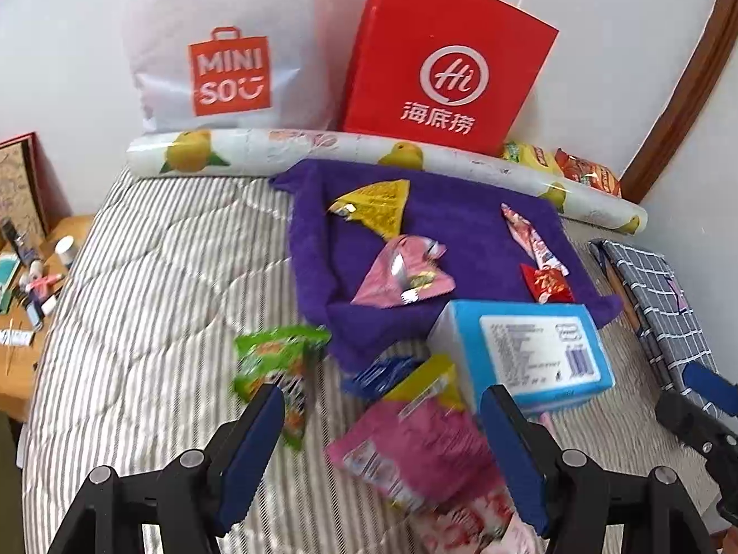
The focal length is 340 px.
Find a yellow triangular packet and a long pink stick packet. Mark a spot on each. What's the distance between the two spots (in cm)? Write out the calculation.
Yellow triangular packet: at (374, 204), depth ≈ 32.5 cm
Long pink stick packet: at (528, 237), depth ≈ 41.4 cm
Offset across the image ≈ 19.8 cm
Depth offset = 41.4 − 32.5 = 8.9 cm
Distance = √(offset across the image² + depth offset²) = √(19.8² + 8.9²) = 21.7 cm
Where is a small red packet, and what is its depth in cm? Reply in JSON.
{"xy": [547, 283], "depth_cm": 35.6}
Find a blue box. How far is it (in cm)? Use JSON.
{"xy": [522, 353], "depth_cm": 24.0}
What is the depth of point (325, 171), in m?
0.36
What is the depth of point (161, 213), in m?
0.30
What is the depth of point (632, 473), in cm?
26.3
